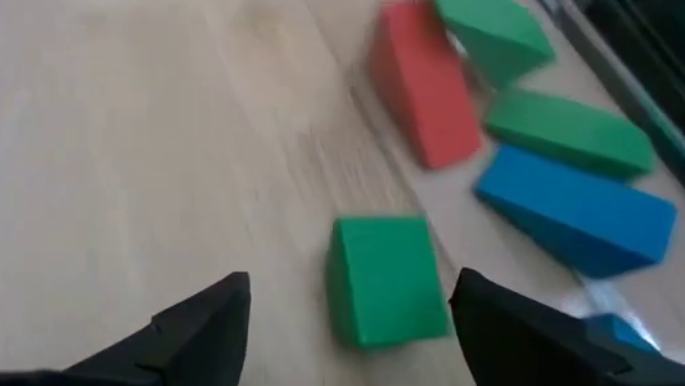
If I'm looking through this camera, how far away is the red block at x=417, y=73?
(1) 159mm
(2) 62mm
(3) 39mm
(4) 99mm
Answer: 1
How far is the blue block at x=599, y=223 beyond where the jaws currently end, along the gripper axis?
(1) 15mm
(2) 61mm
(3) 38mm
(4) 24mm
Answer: 3
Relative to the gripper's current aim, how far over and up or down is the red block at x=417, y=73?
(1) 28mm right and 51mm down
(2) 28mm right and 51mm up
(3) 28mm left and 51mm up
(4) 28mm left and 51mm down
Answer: 2
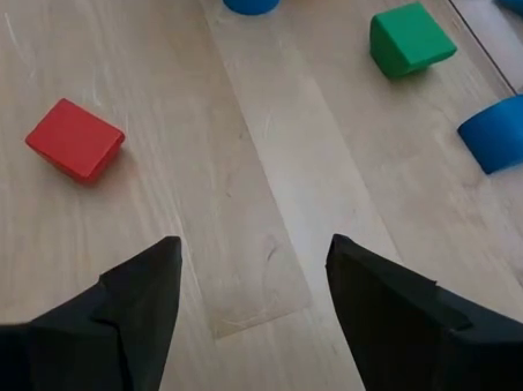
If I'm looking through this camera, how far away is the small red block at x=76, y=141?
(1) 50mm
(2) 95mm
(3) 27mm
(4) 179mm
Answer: 4
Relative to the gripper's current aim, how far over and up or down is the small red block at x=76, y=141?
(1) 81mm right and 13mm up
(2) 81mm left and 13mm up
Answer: 2
